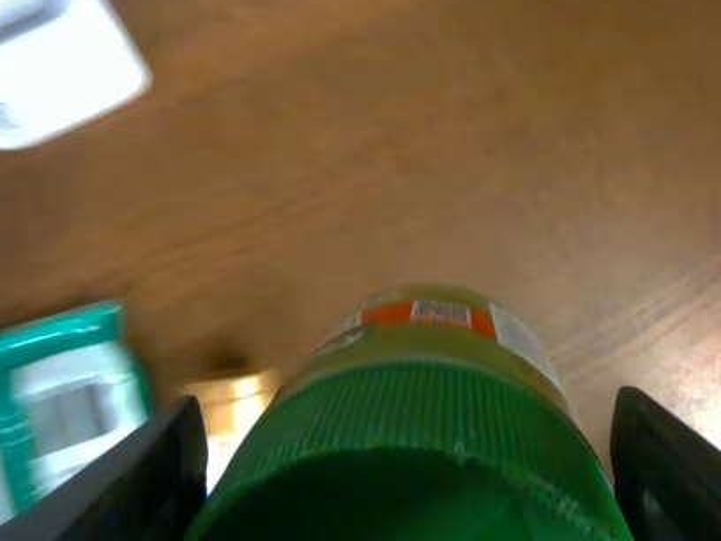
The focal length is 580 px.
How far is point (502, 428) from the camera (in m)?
0.074
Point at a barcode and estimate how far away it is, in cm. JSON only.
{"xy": [69, 414], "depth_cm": 29.0}
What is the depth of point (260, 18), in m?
0.359
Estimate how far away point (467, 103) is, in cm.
37.7
